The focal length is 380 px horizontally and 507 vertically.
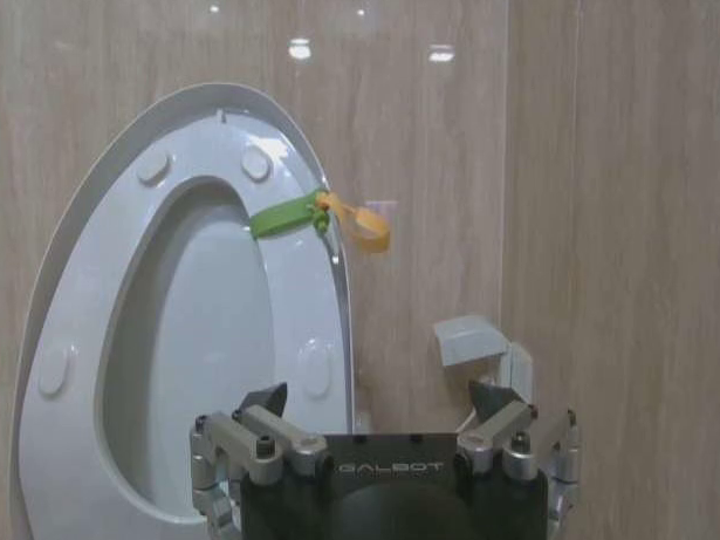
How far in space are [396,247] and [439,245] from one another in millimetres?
89

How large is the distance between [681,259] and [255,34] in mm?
732

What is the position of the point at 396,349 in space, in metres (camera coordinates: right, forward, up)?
(0.074, 0.785, -0.124)

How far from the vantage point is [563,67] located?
0.55 meters

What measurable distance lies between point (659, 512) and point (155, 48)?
0.95 meters

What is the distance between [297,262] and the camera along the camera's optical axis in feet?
1.45

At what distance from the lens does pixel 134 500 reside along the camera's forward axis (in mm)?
427

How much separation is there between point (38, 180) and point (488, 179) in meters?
0.92

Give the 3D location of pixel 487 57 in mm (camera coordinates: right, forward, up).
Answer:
(253, 750, 316)

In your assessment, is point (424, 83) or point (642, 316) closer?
point (642, 316)

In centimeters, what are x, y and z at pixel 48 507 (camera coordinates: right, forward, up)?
(-35.9, 43.1, -20.5)

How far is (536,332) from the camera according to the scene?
622 millimetres

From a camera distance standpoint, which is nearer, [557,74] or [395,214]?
[557,74]

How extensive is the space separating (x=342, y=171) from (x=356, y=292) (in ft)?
0.61

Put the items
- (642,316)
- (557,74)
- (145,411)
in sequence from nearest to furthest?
(642,316)
(145,411)
(557,74)

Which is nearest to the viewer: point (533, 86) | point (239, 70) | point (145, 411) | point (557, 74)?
point (145, 411)

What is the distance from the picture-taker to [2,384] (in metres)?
0.79

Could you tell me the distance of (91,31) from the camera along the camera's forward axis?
29.74 inches

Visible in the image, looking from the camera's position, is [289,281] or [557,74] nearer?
[289,281]

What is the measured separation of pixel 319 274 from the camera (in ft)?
1.44

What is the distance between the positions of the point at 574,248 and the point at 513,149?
257 mm

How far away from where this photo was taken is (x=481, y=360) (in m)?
0.70

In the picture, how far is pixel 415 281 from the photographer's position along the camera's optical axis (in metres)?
0.78
